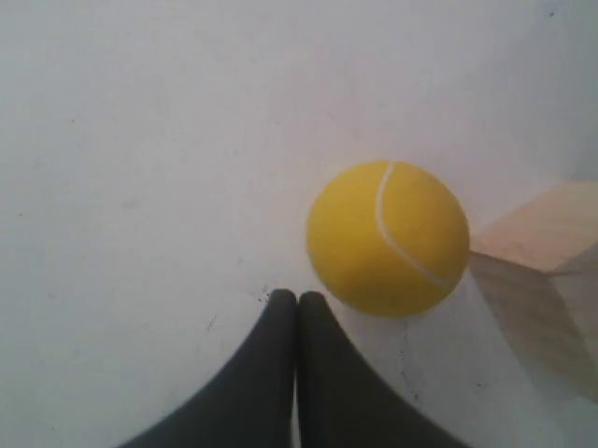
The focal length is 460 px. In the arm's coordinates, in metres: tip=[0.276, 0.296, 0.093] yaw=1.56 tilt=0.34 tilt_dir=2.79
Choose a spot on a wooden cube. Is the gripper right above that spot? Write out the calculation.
Wooden cube: at (542, 280)
Going straight down, the gripper lands at: (272, 274)
Gap right in the image ≈ 0.083 m
Gap up in the image ≈ 0.008 m
Image right, in the arm's axes = (cos(yaw), sin(yaw)) = (cos(1.56), sin(1.56)) = (0.011, 1.000)
Image up, in the arm's axes = (-sin(yaw), cos(yaw)) = (-1.000, 0.011)
Move = gap right · image right + gap up · image up = 0.083 · (0.011, 1.000) + 0.008 · (-1.000, 0.011) = (-0.007, 0.083) m
Target = tip + move = (0.276, 0.296) + (-0.007, 0.083) = (0.269, 0.379) m
Distance to move = √((-0.007)² + 0.083²) = 0.083 m
Lined up (within 0.02 m)? 0.083 ≥ 0.02, so no
